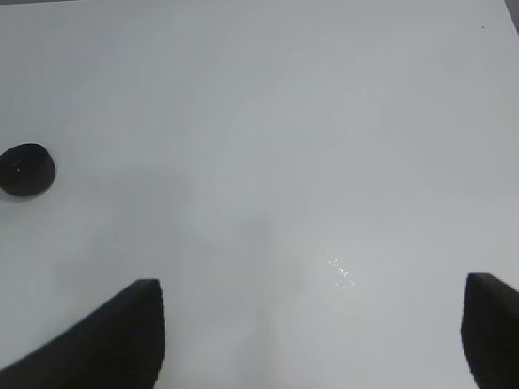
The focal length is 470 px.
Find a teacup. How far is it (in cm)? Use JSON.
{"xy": [25, 168], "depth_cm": 42.3}
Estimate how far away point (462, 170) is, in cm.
43.6
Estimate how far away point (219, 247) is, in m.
0.395
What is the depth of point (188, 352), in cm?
34.7
